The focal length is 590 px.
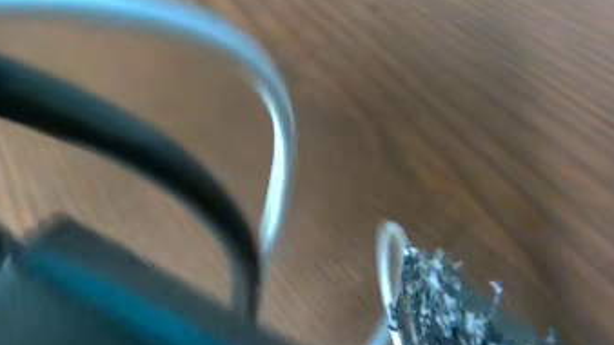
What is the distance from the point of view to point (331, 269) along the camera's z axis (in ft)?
0.928

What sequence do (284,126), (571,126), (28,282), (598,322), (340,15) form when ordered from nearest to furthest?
(28,282) → (598,322) → (571,126) → (284,126) → (340,15)

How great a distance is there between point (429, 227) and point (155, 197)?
0.464ft

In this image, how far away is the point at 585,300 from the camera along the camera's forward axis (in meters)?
0.262

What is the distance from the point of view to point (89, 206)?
0.321m

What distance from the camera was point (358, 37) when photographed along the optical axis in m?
0.355

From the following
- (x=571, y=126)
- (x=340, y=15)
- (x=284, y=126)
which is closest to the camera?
(x=571, y=126)

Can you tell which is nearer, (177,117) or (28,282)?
(28,282)

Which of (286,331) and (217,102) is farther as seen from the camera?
(217,102)

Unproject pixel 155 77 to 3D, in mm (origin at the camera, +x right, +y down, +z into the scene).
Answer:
(-97, -61, 365)

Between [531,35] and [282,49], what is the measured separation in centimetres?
13.7

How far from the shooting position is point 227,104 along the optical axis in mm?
344

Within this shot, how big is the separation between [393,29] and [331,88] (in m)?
0.054

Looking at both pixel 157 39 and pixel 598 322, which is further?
pixel 157 39

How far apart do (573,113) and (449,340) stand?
0.262 meters

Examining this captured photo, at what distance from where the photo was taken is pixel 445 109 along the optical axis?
0.319 meters

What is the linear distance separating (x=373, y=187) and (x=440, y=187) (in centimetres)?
3.1

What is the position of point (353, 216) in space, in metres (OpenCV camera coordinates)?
(0.021, 0.021, 0.295)

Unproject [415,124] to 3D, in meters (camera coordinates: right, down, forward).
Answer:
(0.054, -0.026, 0.318)

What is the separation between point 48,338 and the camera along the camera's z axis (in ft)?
0.202

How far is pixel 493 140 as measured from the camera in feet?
1.002

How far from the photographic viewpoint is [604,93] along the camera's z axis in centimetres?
31.0

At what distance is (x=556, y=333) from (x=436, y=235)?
0.192ft
